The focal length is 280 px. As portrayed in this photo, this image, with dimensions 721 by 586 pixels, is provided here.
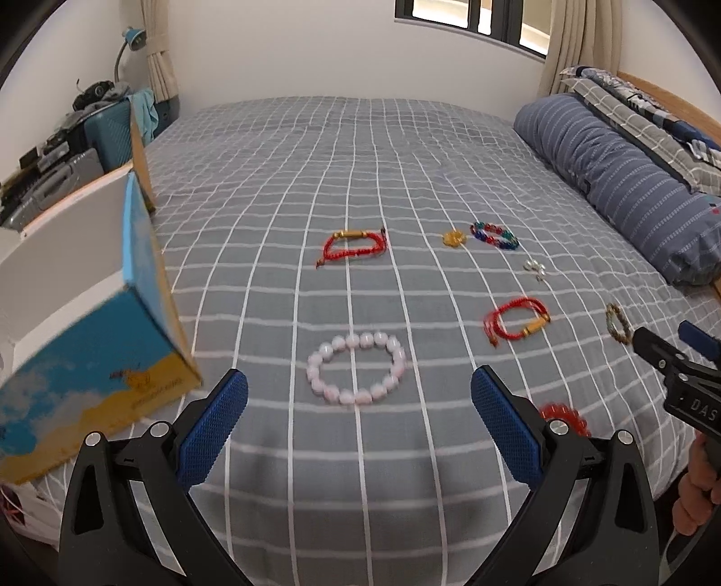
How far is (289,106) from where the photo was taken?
2.751 feet

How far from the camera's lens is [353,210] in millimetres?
383

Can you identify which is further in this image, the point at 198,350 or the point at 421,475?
the point at 198,350

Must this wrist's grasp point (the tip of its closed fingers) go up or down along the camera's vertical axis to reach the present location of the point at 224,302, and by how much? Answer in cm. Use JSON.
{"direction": "up", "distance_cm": 2.9}

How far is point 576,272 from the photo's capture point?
1.026 ft

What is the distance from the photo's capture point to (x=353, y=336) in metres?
0.23

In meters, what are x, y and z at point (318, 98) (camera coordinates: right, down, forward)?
(-0.161, -0.794, 0.895)

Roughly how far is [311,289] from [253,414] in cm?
13.0

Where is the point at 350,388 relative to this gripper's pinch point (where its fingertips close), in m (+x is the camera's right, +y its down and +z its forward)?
(-0.006, 0.035, 0.074)

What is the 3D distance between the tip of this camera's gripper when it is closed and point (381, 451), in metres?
0.08

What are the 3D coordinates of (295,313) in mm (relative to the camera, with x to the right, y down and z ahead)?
(-57, 16, 244)

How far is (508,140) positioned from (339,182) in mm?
771

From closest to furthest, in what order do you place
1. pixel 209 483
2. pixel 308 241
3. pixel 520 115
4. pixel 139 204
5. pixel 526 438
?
pixel 526 438
pixel 209 483
pixel 139 204
pixel 308 241
pixel 520 115

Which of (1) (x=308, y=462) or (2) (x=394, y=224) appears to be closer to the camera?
(1) (x=308, y=462)

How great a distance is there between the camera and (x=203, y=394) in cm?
18.8

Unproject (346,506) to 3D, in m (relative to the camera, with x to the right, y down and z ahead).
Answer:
(-0.008, 0.136, 0.141)

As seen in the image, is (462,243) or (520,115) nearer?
(462,243)

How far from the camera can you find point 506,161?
66.8 cm

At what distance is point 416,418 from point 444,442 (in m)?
0.03

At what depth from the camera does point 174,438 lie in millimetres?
61

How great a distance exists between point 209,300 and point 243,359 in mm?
81

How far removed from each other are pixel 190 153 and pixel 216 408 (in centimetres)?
84.8

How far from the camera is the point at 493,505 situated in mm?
134

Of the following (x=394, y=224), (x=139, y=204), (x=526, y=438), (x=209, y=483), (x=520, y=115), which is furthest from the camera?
(x=520, y=115)

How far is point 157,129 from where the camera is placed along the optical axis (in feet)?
2.53

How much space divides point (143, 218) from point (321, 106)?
34.95 inches

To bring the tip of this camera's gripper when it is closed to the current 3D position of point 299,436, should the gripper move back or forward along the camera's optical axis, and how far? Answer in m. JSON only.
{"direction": "forward", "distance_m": 0.043}
